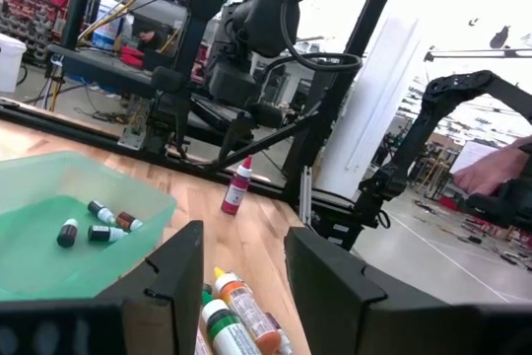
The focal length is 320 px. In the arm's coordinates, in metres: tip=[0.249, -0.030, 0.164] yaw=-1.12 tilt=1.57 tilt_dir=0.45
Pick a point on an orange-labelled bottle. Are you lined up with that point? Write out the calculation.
Orange-labelled bottle: at (268, 339)
Where the gripper would land if it went straight down: below the picture
Offset right in the picture ≈ 0.089 m
Offset up in the picture ≈ 0.119 m
Picture right, in the arm's axes = (cos(yaw), sin(yaw)) = (cos(-1.12), sin(-1.12)) = (0.436, -0.900)
Picture up, in the arm's axes = (-sin(yaw), cos(yaw)) = (0.900, 0.436)
Move = offset right × picture right + offset up × picture up = 0.089 × (0.436, -0.900) + 0.119 × (0.900, 0.436) = (0.146, -0.028) m
Target = tip + move = (0.249, -0.030) + (0.146, -0.028) = (0.395, -0.058) m
Length of the move = √(0.146² + (-0.028)²) = 0.149 m
Lined up (within 0.02 m)? 0.149 ≥ 0.02, so no
